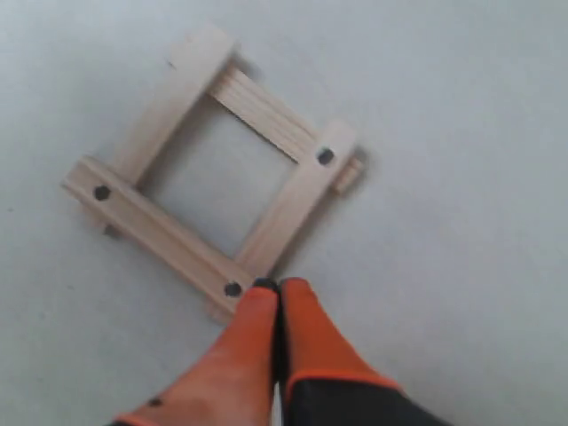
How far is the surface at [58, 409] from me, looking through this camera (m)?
Around 0.207 m.
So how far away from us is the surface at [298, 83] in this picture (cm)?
21.7 cm from the camera.
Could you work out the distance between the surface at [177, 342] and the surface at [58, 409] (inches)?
Close to 2.5 in.
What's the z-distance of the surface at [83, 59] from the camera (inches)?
It's about 8.5 in away.
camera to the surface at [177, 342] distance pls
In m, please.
Approximately 0.208 m.
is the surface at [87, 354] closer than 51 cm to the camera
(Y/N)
Y
